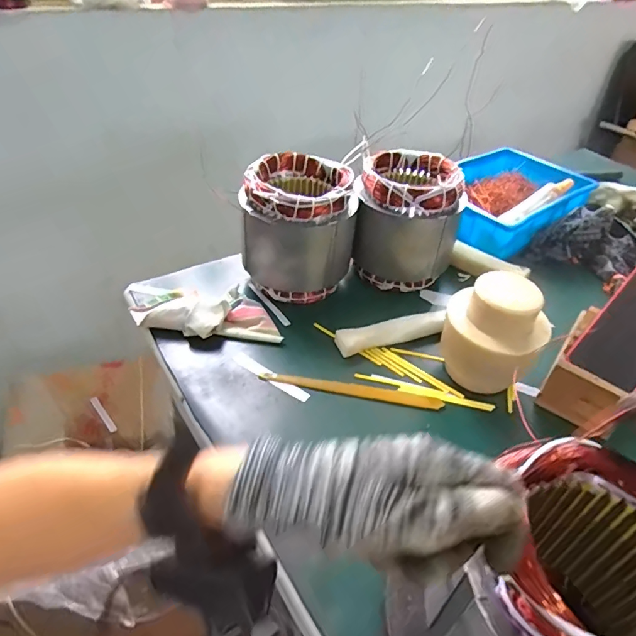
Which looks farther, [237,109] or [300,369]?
[237,109]

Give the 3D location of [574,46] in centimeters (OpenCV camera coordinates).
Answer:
(78.0, -82.8, 142.0)

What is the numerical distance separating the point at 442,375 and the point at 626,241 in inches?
17.54

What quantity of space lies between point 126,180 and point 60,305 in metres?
0.433

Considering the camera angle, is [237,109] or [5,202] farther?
[237,109]

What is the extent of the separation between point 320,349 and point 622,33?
5.106 ft

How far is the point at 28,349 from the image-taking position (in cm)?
148.4

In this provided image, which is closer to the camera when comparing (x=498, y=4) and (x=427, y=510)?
(x=427, y=510)

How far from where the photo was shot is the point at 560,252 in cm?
75.0

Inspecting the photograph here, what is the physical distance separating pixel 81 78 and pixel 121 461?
1012 mm

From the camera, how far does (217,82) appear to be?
1259 millimetres

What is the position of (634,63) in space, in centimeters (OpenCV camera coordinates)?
(101.4, -81.7, 149.4)

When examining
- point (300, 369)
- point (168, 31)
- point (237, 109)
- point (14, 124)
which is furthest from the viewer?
point (237, 109)

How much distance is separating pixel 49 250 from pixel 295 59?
0.871 metres

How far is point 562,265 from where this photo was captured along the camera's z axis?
0.769m

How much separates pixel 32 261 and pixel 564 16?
1.695 m

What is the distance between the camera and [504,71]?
1438mm

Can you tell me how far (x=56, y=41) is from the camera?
83.9cm

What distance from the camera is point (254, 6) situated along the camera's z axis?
0.971m

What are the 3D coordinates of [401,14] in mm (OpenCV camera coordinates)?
(222, -803, 1233)

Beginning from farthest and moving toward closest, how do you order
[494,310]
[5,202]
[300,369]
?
[5,202]
[300,369]
[494,310]

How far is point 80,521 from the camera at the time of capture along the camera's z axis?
256 mm

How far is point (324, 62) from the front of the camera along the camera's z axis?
4.156 ft
